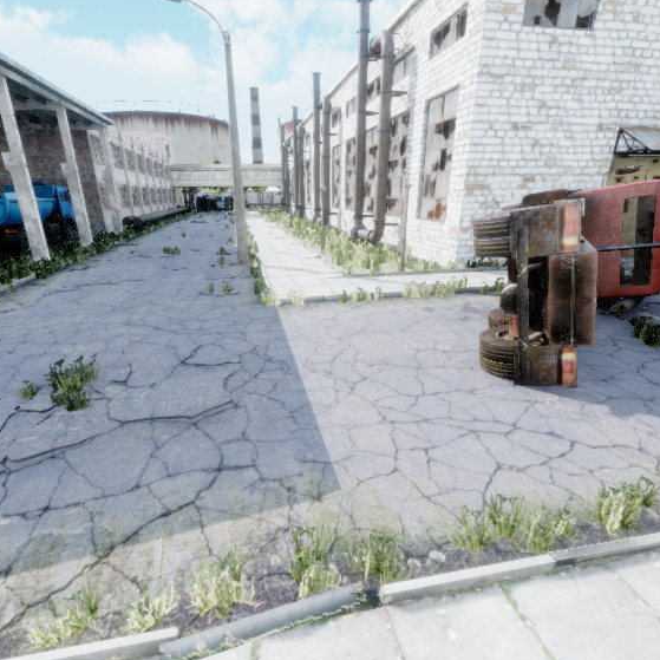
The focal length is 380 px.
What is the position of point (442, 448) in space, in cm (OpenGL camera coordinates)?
(140, -149, -481)

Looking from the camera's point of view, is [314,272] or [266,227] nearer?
[314,272]

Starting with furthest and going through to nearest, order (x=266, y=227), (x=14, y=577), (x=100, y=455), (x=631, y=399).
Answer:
(x=266, y=227)
(x=631, y=399)
(x=100, y=455)
(x=14, y=577)

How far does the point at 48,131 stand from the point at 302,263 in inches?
955

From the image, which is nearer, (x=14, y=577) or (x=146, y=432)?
(x=14, y=577)

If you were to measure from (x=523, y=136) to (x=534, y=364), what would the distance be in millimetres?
12433

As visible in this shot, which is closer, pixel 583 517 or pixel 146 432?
pixel 583 517

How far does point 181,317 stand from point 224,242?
17.0m

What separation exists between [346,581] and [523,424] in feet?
11.4

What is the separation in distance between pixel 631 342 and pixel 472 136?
32.0 feet

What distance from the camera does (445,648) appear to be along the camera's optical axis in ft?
8.76

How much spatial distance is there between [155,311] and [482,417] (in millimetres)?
8772

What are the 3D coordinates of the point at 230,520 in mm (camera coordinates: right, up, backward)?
(-989, -1883, -3668)

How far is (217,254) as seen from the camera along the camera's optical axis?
20.2 meters

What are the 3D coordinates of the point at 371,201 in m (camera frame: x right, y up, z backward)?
(2.94, 9.38, -27.92)

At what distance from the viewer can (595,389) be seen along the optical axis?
20.8 ft

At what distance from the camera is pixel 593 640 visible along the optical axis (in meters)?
2.76

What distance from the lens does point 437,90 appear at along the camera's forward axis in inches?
645

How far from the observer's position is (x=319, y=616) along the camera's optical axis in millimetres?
2777

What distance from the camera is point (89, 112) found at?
23.4m

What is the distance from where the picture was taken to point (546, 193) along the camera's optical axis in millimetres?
8266

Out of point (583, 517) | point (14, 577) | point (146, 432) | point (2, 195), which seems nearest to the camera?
point (14, 577)

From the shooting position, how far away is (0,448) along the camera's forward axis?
4.58m
